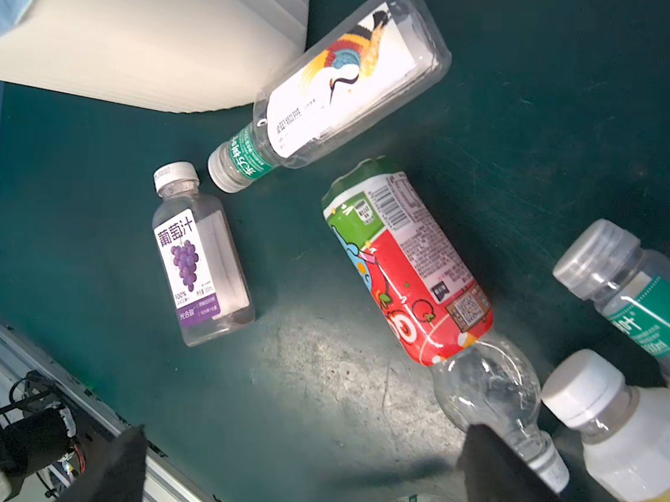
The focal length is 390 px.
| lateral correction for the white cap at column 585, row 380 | right |
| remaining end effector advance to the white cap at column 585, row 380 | 3.7in |
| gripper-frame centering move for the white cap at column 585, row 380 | right 6.1in, then down 2.8in |
